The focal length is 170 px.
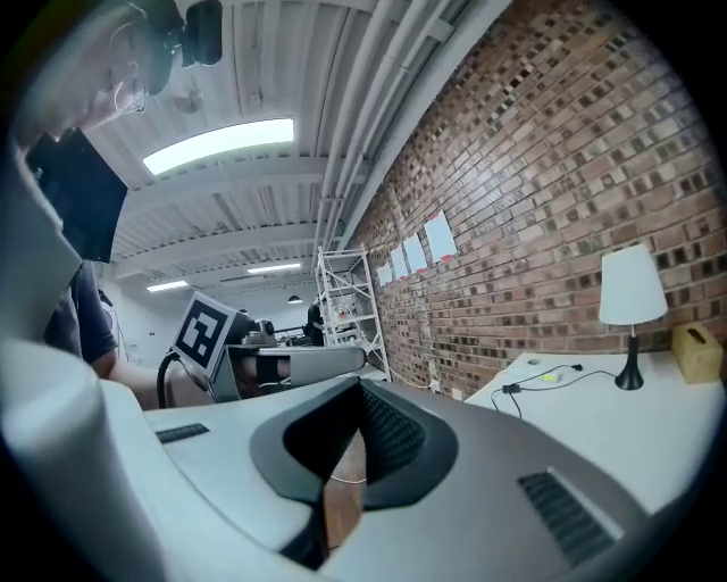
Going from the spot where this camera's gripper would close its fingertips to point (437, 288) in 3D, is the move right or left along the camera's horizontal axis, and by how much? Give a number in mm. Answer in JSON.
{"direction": "right", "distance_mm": 545}

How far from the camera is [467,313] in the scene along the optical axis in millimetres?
933

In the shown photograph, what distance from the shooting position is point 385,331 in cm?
204.4

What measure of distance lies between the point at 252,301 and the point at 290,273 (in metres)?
1.210

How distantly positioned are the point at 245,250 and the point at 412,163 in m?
3.777

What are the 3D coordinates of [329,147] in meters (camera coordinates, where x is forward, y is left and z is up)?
(1.636, 0.366, 1.643)

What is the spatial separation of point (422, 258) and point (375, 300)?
40.51 inches

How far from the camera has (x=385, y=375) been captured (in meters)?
2.128

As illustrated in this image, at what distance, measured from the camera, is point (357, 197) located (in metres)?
2.341

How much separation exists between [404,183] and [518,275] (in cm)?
110.9

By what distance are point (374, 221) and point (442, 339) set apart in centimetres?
145.2

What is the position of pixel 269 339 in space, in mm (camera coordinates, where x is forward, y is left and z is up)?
(183, 108, -59)

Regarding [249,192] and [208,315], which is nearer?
[208,315]

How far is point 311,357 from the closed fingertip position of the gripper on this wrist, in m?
0.058

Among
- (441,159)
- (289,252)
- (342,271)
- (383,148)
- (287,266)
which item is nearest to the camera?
(441,159)

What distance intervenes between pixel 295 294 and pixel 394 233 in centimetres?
340.5

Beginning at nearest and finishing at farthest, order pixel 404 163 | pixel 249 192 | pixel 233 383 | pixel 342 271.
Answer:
pixel 233 383 < pixel 404 163 < pixel 249 192 < pixel 342 271

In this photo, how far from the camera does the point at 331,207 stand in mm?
2340

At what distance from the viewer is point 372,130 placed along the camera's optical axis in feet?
3.641

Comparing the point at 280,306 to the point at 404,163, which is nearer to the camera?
the point at 404,163

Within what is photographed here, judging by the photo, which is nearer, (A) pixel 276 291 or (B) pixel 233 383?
(B) pixel 233 383

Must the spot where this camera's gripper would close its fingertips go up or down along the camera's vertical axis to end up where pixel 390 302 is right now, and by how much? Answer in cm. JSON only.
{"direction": "down", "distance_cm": 10.1}

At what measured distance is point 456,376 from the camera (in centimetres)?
103.8

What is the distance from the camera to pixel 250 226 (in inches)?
108.69

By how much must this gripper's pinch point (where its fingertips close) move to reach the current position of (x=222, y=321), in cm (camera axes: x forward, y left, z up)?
(2.0, 11.7, 2.4)

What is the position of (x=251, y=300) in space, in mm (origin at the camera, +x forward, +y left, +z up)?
(3907, 2788, -300)

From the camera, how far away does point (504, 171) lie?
561 mm
